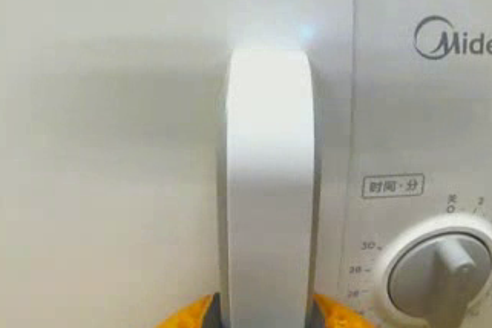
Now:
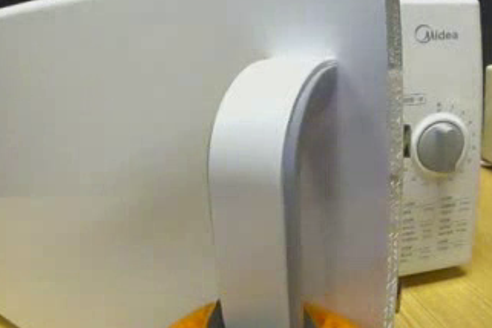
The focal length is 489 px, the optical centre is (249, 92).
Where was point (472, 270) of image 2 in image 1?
out of view
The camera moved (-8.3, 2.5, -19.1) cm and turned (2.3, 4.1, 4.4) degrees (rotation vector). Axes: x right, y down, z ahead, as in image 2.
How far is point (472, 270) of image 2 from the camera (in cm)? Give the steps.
In image 1: out of view, so can't triangulate
Depth ≈ 36.7 cm
